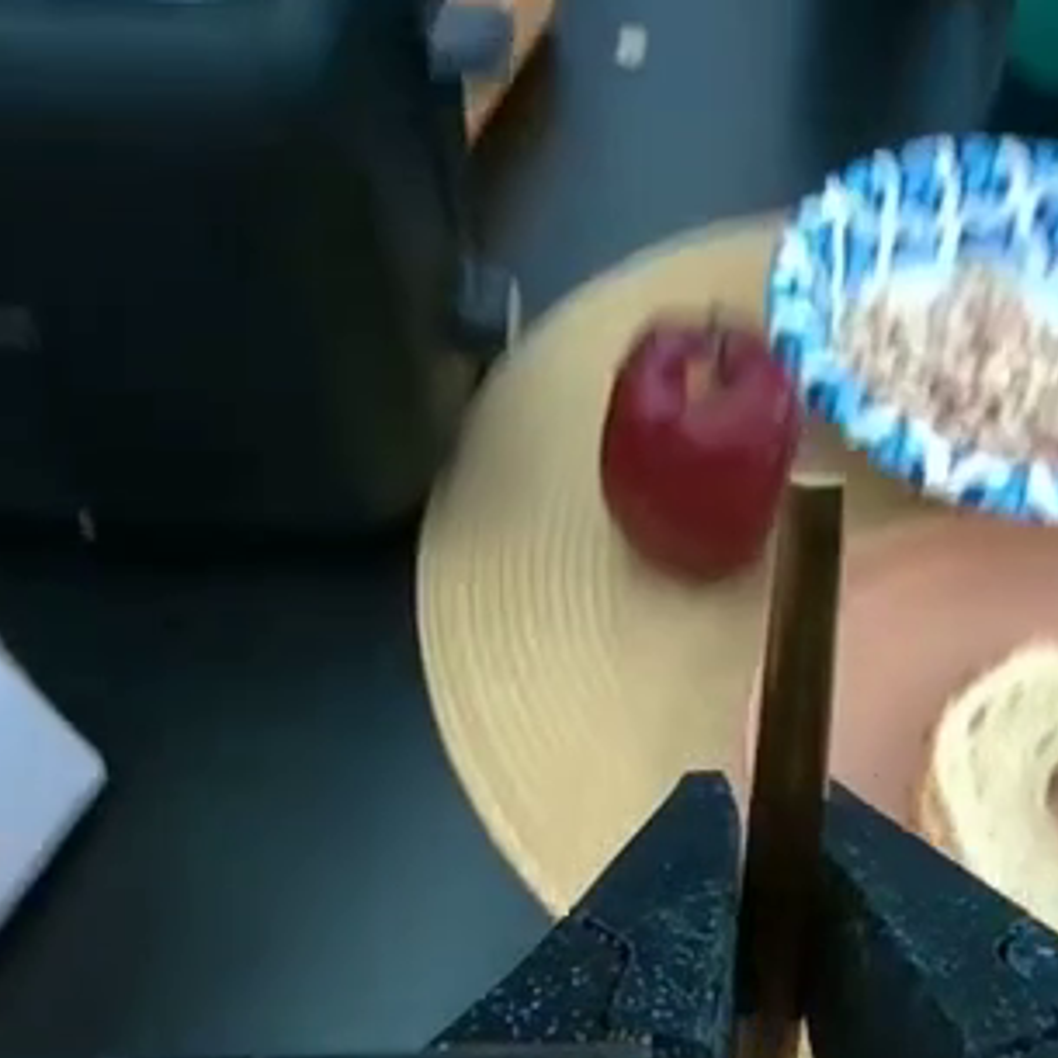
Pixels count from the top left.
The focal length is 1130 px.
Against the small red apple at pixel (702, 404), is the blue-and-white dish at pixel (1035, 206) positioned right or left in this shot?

Right

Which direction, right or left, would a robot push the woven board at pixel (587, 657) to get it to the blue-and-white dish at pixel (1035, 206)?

Right

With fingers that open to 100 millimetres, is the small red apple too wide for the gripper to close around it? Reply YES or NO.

NO

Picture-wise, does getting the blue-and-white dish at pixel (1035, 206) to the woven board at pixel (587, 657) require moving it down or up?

Down

